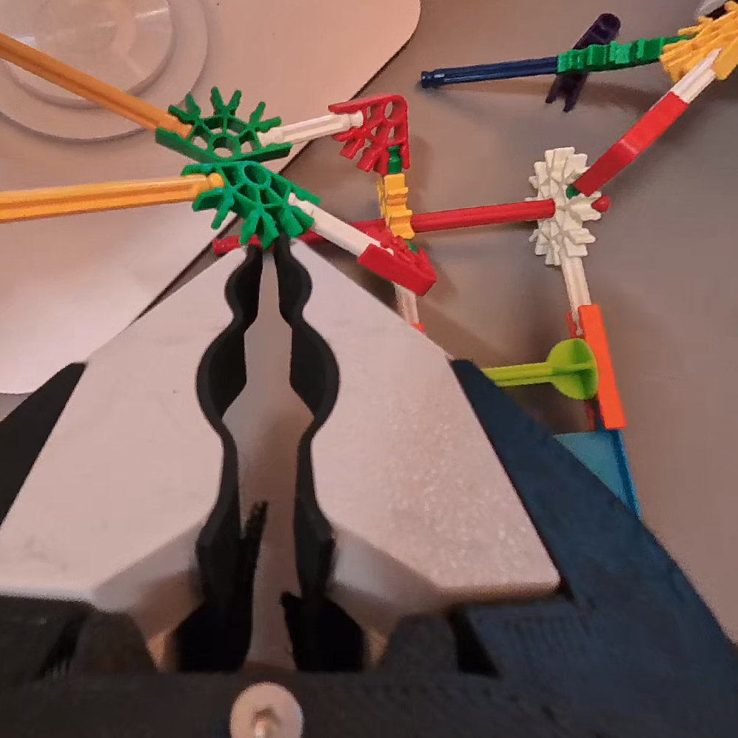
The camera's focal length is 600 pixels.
What's the depth of point (328, 346) in this frame? Tell me briefly. Answer: Estimated at 9.8 cm.
What's the depth of point (565, 420) in this frame? Tell me briefly. Answer: Estimated at 21.2 cm.
What's the depth of point (180, 509) in this frame? Tell me briefly. Answer: Estimated at 7.1 cm.
What's the depth of point (493, 7) in this frame? Tell me briefly. Answer: Estimated at 24.1 cm.
What's the depth of point (708, 493) in this frame? Tell me briefly. Answer: Estimated at 21.8 cm.
